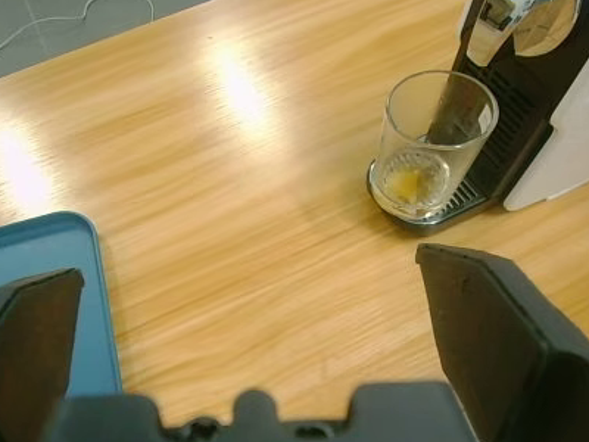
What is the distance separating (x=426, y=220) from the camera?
0.38m

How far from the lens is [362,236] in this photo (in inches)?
15.50

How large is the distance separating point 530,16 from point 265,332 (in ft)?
0.84

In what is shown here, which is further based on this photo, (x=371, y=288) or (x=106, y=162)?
(x=106, y=162)

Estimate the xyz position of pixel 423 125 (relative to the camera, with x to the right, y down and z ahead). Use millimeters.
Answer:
(100, -72, 377)

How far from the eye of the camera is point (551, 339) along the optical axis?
7.6 cm

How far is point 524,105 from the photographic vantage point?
0.33 m

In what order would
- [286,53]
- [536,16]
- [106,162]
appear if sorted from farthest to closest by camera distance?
1. [286,53]
2. [106,162]
3. [536,16]

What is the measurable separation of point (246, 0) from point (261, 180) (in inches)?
10.74

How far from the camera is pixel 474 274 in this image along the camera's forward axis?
0.10 metres

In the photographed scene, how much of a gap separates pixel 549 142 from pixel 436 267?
0.877ft

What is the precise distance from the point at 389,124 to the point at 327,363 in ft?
0.58

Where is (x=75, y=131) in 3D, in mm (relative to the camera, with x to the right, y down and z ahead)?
(-229, -93, 460)

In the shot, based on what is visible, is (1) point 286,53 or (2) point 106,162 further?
(1) point 286,53

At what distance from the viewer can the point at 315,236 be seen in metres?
0.39

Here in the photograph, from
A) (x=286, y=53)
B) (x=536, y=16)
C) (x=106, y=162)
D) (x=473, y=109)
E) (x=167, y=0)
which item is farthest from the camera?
(x=167, y=0)

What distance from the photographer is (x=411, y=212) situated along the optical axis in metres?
0.37

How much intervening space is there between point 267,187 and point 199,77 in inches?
6.68

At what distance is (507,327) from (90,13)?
84.61 inches

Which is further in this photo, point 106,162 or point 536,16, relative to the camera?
point 106,162

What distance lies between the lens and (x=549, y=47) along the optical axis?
0.28 meters

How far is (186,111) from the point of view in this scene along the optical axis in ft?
1.57

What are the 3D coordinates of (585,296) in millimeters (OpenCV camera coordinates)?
(229, 61, 364)
